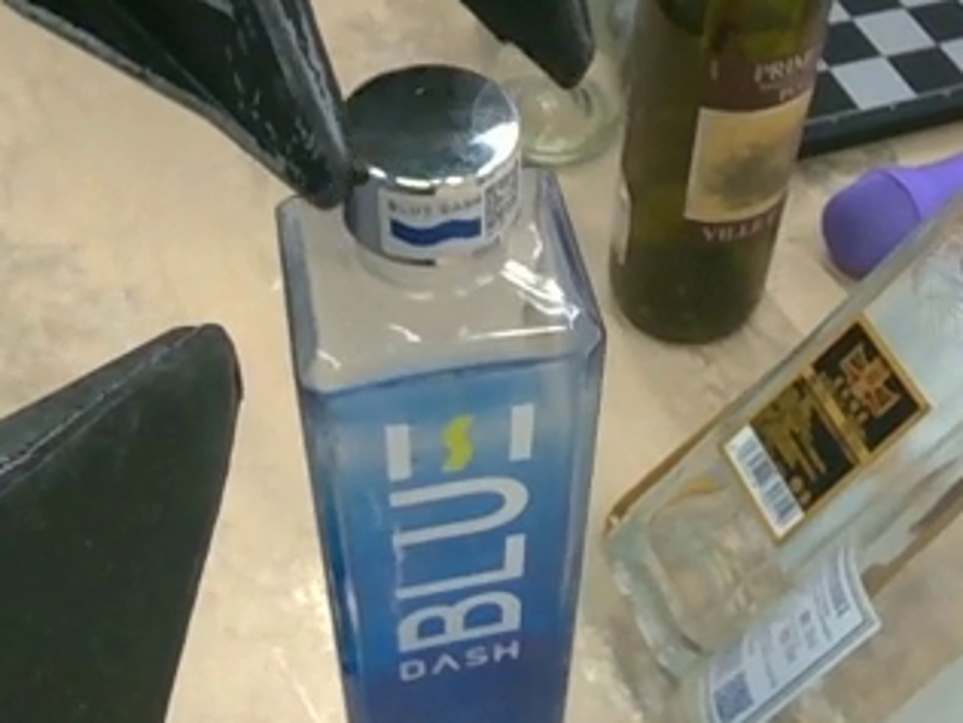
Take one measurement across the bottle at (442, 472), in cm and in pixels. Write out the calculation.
Real size ≈ 5.7 cm
Edge pixels: (312, 492), (592, 450)
Size in pixels = √((592 − 312)² + (492 − 450)²) = 283 px
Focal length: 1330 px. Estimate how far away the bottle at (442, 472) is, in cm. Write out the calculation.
Distance from the camera = focal length × real size ÷ size in pixels = 1330 × 5.7 ÷ 283 = 26.8 cm
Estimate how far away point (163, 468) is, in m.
0.13
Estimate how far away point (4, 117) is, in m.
0.68
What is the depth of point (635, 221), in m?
0.56
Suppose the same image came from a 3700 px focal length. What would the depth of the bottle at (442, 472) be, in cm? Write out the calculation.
Distance from the camera = focal length × real size ÷ size in pixels = 3700 × 5.7 ÷ 283 = 74.5 cm
